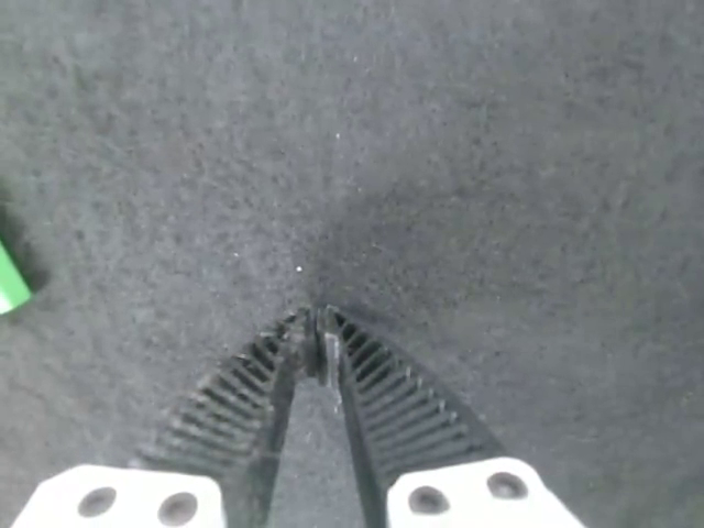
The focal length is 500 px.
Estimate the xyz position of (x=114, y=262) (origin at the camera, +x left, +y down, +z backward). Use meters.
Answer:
(0.056, 0.002, -0.123)

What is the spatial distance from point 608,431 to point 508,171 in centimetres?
7.9

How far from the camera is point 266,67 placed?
110 mm

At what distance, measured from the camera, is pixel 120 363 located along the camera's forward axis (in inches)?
5.15

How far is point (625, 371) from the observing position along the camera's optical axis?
5.22 inches

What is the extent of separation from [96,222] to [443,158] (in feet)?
0.28

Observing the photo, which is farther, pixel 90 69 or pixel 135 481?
pixel 90 69

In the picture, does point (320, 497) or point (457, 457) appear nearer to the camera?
point (457, 457)

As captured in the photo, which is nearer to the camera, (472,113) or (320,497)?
(472,113)

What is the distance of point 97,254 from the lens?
12.2 cm

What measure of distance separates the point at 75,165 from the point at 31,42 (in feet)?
0.09

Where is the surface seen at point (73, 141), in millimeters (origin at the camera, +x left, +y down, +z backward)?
(62, -26, -115)

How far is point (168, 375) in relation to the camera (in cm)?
13.2

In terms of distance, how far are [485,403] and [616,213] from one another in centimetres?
5.9

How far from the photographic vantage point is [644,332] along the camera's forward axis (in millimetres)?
129

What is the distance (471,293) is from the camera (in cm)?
12.6

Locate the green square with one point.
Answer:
(10,281)

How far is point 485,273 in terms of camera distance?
0.12m
